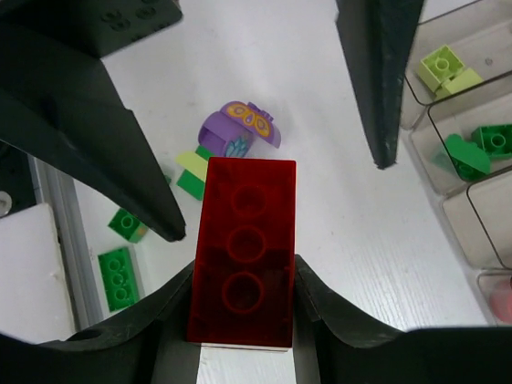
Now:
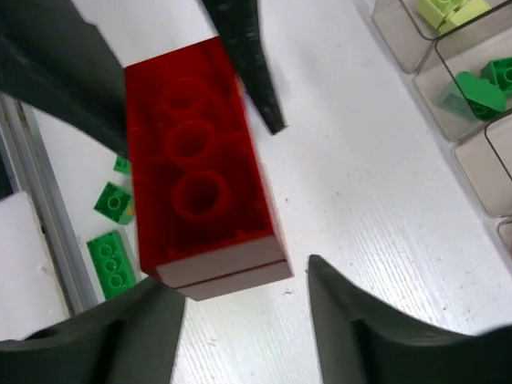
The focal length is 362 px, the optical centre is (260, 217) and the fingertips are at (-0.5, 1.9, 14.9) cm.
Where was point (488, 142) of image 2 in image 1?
[469, 201]
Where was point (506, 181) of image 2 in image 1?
[484, 237]
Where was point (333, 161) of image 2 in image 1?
[330, 202]
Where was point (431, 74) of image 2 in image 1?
[425, 133]
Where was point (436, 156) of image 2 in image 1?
[426, 206]
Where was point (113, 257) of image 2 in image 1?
[120, 272]
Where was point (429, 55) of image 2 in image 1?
[423, 117]
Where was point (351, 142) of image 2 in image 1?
[348, 186]
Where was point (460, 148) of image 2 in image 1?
[447, 202]
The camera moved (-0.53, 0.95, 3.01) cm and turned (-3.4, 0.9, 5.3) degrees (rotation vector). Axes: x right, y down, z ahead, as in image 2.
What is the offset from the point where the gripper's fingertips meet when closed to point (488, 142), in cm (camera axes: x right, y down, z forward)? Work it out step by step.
In image 1: (469, 201)
Lens distortion: small
Corrected for the turn = (469, 201) rotated by (3.4, -0.9, -5.3) degrees = (459, 161)
Parallax in x = 459 - 488 = -29 px
Pixels from centre = 459 - 260 = 199 px
Depth = (focal length × move right - pixels from centre × move ahead) / parallax = (362 × (-0.53) - 199 × 3.01) / (-29) = (-191.86 - 598.99) / (-29) = -790.85 / (-29) = 27.3 cm
Right of the camera ≈ 17.5 cm
Down from the camera ≈ -5.8 cm
Offset = (right, down, depth) - fingertips = (17.5, -5.8, 27.3) - (-0.5, 1.9, 14.9) = (18.0, -7.7, 12.4) cm
Between the fingers? no
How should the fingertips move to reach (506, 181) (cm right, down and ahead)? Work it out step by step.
In image 1: (484, 237)
Lens distortion: small
Corrected for the turn = (484, 237) rotated by (3.4, -0.9, -5.3) degrees = (476, 195)
Parallax in x = 476 - 506 = -30 px
Pixels from centre = 476 - 260 = 216 px
Depth = (focal length × move right - pixels from centre × move ahead) / parallax = (362 × (-0.53) - 216 × 3.01) / (-30) = (-191.86 - 650.16) / (-30) = -842.02 / (-30) = 28.1 cm
Right of the camera ≈ 19.4 cm
Down from the camera ≈ -2.9 cm
Offset = (right, down, depth) - fingertips = (19.4, -2.9, 28.1) - (-0.5, 1.9, 14.9) = (19.9, -4.8, 13.2) cm
Between the fingers? no
